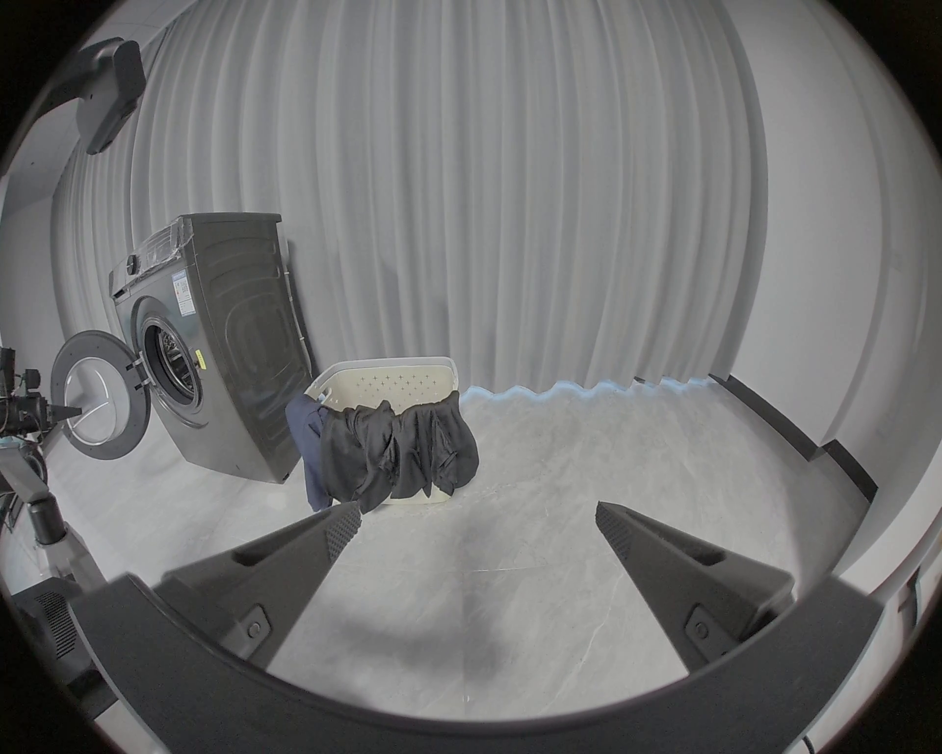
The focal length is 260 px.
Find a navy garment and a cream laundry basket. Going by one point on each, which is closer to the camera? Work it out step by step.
Navy garment: at (305, 415), depth ≈ 48.7 cm
Cream laundry basket: at (417, 381), depth ≈ 76.5 cm
Comparison: 48.7 < 76.5
Closer to the camera: navy garment
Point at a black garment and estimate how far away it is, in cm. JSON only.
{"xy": [378, 454], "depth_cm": 50.6}
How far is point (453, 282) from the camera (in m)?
0.921
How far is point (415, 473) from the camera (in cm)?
53.8
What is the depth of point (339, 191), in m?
0.740
